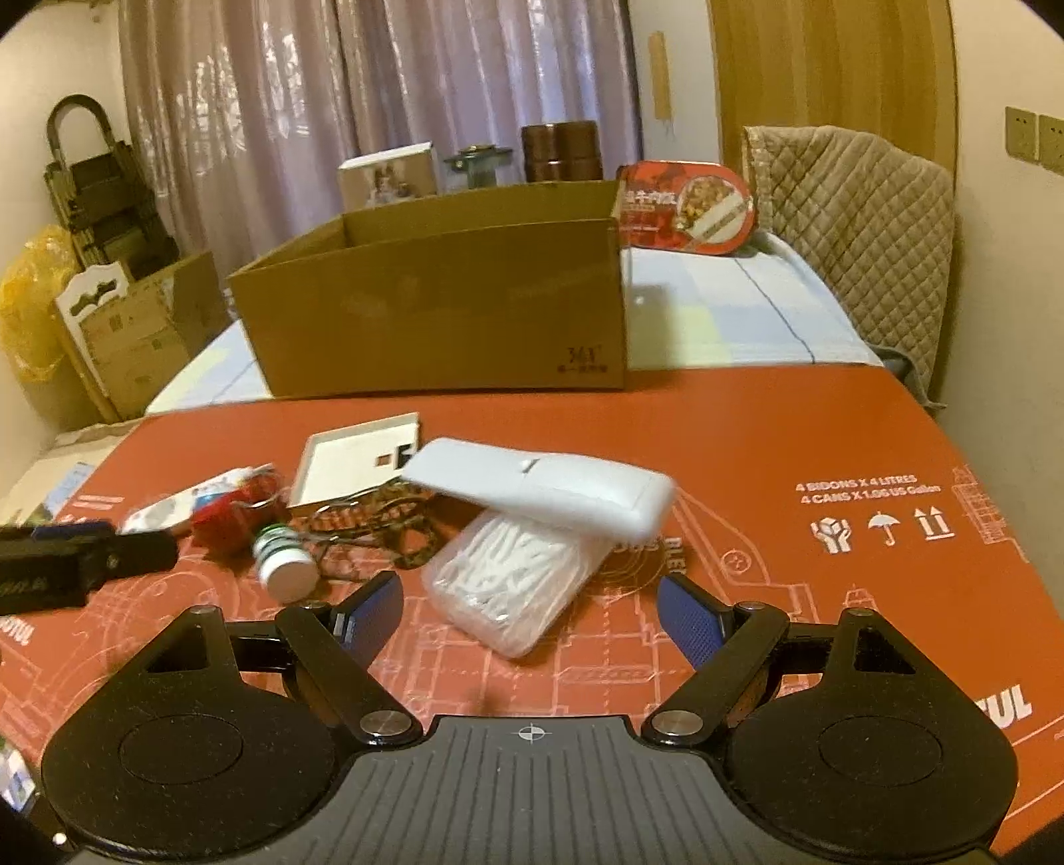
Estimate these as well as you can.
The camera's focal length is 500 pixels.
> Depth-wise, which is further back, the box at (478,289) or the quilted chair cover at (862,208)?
quilted chair cover
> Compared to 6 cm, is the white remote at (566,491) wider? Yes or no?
no
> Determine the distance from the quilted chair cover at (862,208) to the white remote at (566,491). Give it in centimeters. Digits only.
75.4
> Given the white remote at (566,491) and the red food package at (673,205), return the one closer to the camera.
white remote
